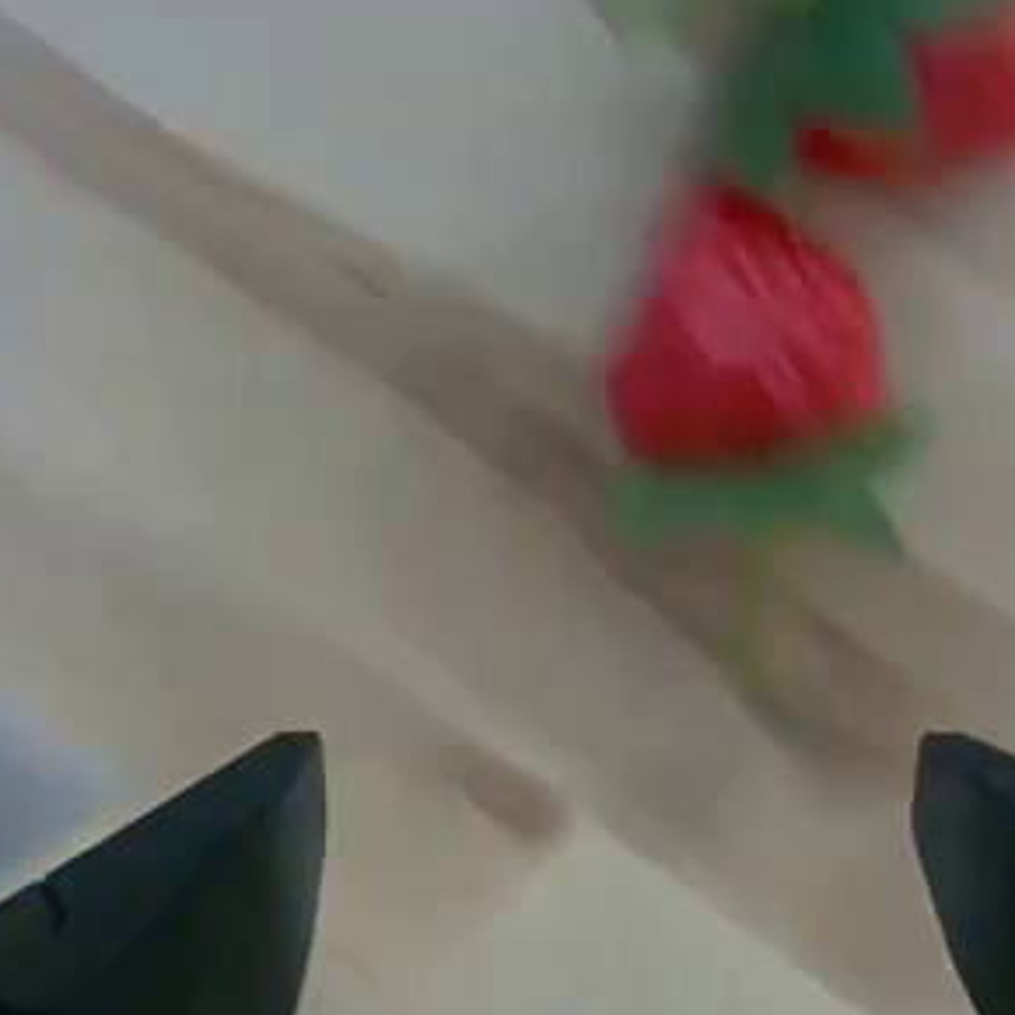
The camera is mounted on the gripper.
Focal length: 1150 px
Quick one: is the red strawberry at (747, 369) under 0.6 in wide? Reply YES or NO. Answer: NO.
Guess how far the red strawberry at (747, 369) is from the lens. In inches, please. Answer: ~4.7 in.
